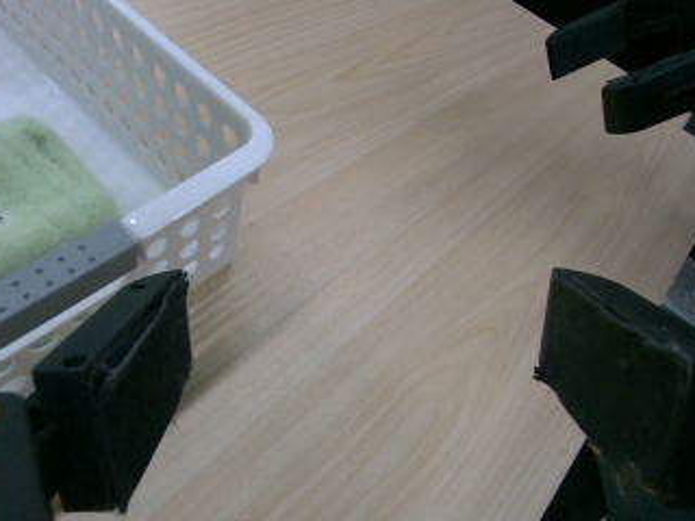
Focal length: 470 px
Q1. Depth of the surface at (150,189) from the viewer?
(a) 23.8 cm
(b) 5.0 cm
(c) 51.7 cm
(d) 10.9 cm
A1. a

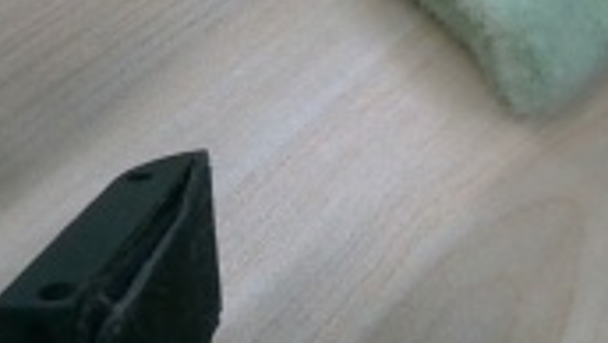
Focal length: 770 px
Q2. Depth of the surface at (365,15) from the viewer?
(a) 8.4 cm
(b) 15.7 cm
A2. b

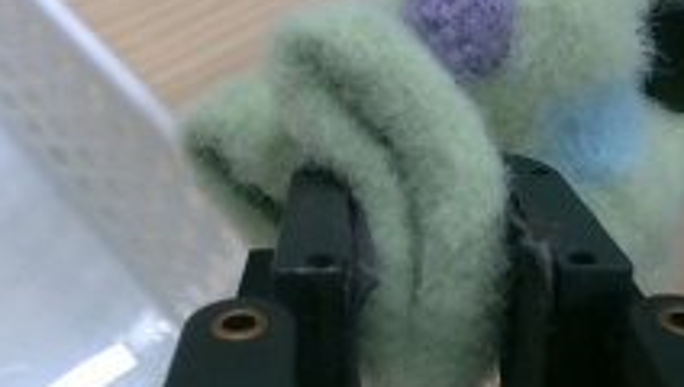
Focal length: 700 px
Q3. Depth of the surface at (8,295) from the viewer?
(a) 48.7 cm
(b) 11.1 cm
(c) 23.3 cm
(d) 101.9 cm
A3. c

